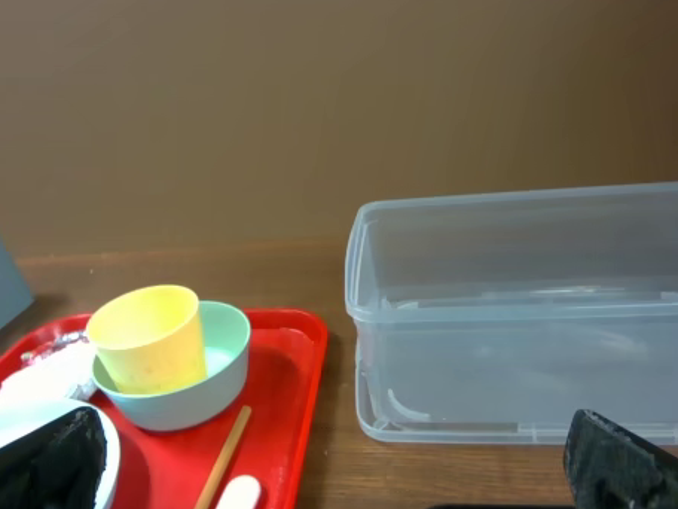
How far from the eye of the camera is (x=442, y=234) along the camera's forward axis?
43.5 cm

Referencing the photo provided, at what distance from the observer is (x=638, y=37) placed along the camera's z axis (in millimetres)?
488

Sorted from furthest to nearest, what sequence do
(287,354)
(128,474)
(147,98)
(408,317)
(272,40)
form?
(147,98) > (272,40) > (287,354) > (128,474) > (408,317)

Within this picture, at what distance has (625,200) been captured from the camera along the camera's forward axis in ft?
1.327

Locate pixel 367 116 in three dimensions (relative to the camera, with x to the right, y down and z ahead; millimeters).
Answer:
(33, -158, 555)

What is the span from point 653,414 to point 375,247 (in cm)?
23.7

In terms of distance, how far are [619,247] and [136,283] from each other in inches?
20.18

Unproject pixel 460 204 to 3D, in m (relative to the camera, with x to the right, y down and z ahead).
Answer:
(0.105, -0.043, 0.418)

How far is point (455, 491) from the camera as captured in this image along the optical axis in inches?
11.19

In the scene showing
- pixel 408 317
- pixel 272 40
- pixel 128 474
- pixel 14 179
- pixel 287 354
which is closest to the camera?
pixel 408 317

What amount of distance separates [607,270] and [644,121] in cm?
20.1

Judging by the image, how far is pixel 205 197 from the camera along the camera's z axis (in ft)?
2.047

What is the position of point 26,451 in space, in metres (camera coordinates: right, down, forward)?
(-0.047, 0.030, 0.072)

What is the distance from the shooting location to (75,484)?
8.4cm

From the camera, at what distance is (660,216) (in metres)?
0.407

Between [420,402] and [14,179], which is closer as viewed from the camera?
[420,402]

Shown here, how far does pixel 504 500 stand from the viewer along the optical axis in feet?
0.906

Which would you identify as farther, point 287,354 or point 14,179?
point 14,179

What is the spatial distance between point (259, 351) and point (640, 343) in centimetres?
28.6

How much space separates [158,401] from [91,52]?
44.0cm

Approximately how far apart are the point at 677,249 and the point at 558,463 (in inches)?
9.55

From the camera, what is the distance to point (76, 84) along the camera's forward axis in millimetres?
572

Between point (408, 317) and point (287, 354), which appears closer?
point (408, 317)
